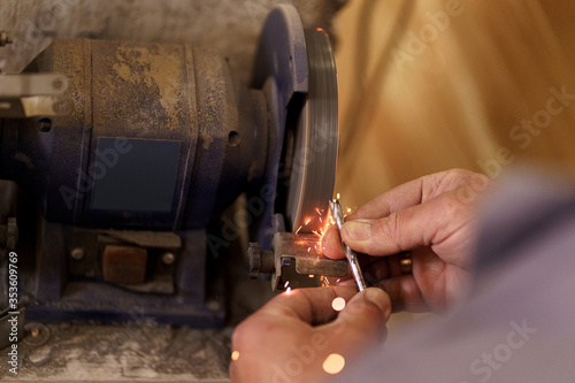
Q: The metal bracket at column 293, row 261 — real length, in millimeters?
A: 77
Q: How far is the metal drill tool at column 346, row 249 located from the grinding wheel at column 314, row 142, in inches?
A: 3.6
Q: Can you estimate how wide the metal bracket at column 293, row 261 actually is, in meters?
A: 0.041
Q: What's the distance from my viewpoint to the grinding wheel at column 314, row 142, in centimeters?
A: 71.4
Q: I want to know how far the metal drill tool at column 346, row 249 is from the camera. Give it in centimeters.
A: 68.7
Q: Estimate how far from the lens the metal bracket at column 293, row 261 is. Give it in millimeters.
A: 714
